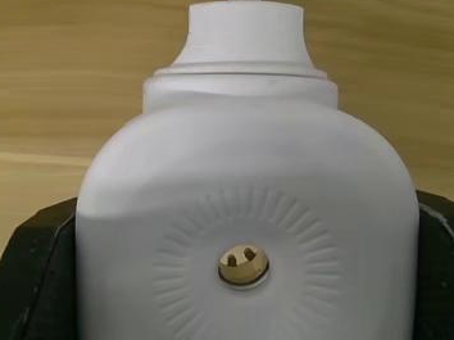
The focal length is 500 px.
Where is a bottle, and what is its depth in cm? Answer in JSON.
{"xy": [249, 216], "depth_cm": 7.8}
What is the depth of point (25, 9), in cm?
17.5
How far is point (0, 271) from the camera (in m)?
0.069
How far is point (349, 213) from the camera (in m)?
0.077
